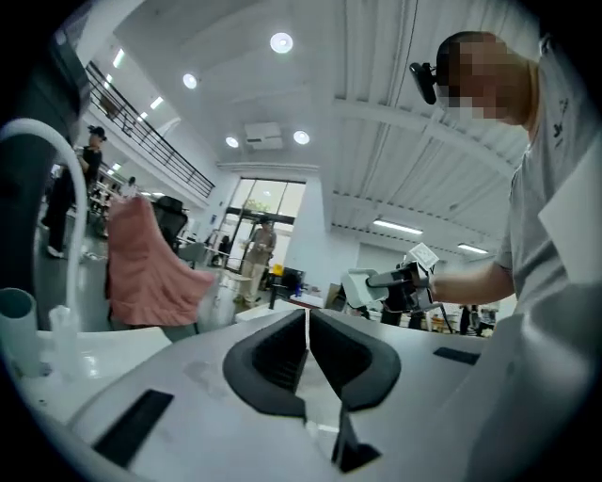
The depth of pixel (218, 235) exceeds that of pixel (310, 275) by 0.99 m.
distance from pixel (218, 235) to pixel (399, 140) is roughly 6.57 m
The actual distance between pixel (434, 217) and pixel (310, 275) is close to 3.83 m.
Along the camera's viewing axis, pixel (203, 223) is 5.80 m out.
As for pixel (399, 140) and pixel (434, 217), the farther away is pixel (434, 217).
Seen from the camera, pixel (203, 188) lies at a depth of 5.67 m.
